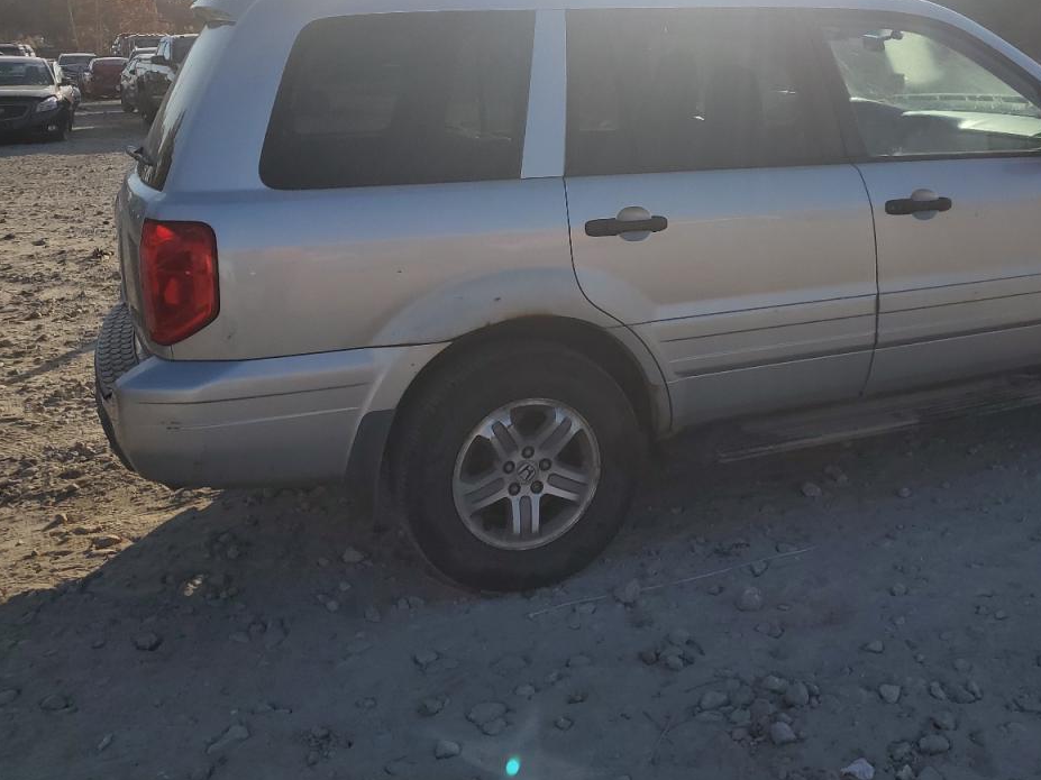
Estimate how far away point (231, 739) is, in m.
2.805
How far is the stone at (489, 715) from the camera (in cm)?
289.6
